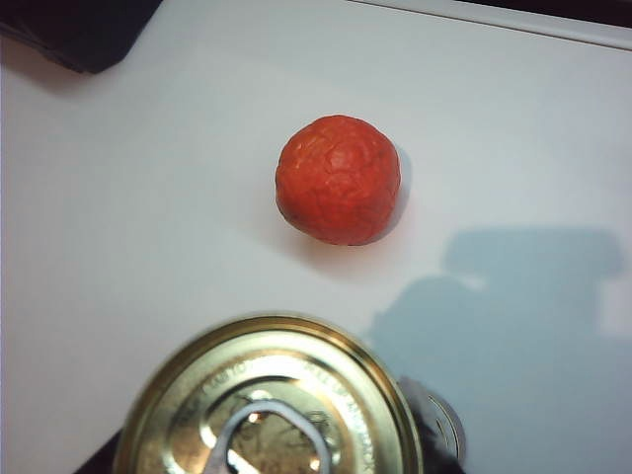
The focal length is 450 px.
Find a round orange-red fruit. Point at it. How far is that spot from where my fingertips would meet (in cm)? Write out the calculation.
Where the fingertips would meet: at (279, 410), depth ~ 9.6 cm
Round orange-red fruit: at (339, 178), depth ~ 23.0 cm
Forward = object depth - fingertip depth = 23.0 - 9.6 = 13.4 cm
Right of the fingertips ~ 1.8 cm
Down from the fingertips ~ -6.7 cm
Distance = sqrt(forward**2 + right**2 + down**2) = sqrt(13.4**2 + 1.8**2 + (-6.7)**2) = 15.1 cm
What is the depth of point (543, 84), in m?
0.273
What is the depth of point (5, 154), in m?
0.475
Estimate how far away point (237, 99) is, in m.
0.369
